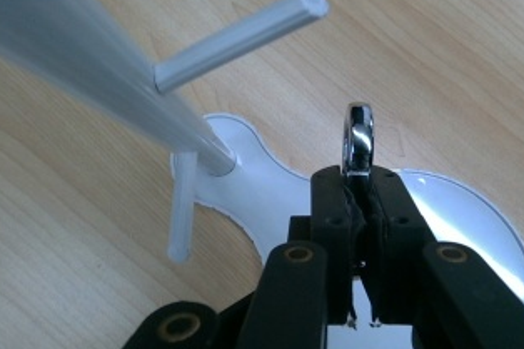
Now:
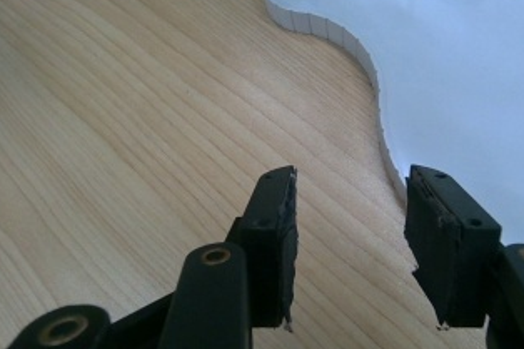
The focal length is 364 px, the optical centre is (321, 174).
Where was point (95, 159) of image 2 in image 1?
[14, 330]
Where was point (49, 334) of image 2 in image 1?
on the gripper
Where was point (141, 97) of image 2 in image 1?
[52, 268]
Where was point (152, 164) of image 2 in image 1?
[71, 335]
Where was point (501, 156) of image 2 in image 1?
[349, 345]
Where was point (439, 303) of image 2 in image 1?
on the gripper
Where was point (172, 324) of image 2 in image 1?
on the gripper
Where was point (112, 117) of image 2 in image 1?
[26, 288]
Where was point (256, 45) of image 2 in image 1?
[160, 221]
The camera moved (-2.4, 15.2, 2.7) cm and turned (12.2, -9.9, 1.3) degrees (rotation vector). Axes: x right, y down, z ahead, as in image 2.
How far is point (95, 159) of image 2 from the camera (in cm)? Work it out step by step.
Match in image 1: (14, 330)
Lens distortion: small
Corrected for the turn = (14, 330) rotated by (-12.2, 9.9, -1.3) degrees = (85, 412)
Shift in y = 412 − 159 = 253 px
Pixels from centre = 412 − 174 = 238 px
Depth = (focal length × move down − pixels from centre × move ahead) / shift = (364 × 15.2 − 238 × 2.7) / 253 = (5532.8 − 642.6) / 253 = 4890.2 / 253 = 19.3 cm
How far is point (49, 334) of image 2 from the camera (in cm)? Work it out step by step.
Match in image 1: it moves with the camera, so can't triangulate
Depth by eye ≈ 5.3 cm
